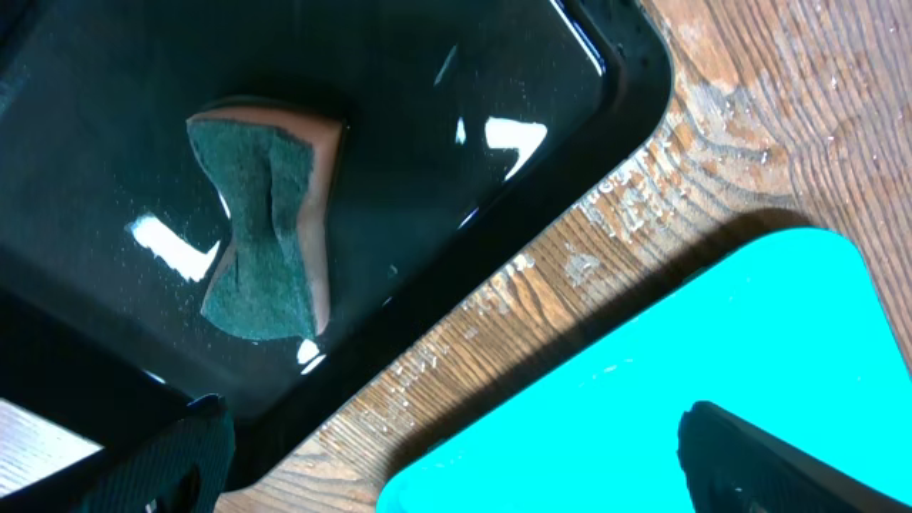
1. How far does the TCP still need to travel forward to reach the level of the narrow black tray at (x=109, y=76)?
around 4.5 in
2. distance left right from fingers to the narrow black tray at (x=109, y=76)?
left 5.2 in
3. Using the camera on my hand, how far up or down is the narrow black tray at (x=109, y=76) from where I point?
up 2.3 in
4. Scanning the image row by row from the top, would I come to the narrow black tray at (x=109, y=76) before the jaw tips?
yes
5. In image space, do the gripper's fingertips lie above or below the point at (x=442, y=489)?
above
